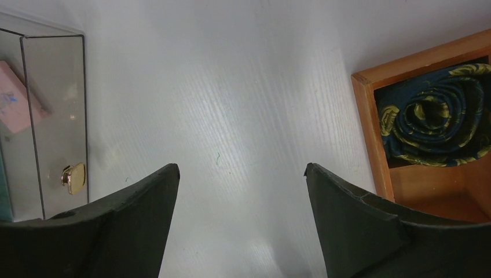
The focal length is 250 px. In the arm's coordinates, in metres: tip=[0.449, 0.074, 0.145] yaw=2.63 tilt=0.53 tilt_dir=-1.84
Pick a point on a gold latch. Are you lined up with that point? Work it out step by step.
Gold latch: at (74, 172)
Where the gripper would land: (260, 109)
Error right in the image: about -0.213 m
Error up in the image: about -0.074 m
Image right, in the arm's axes = (cos(yaw), sin(yaw)) = (cos(2.63), sin(2.63)) = (-0.872, 0.490)
Image up, in the arm's axes = (-sin(yaw), cos(yaw)) = (-0.490, -0.872)
Move = error right * image right + error up * image up = -0.213 * (-0.872, 0.490) + (-0.074) * (-0.490, -0.872) = (0.222, -0.040) m
Goal = tip + move = (0.449, 0.074) + (0.222, -0.040) = (0.671, 0.034) m
Length of the move = sqrt(0.222^2 + (-0.040)^2) = 0.226 m
Lined up (within 0.02 m)? 0.226 >= 0.02, so no
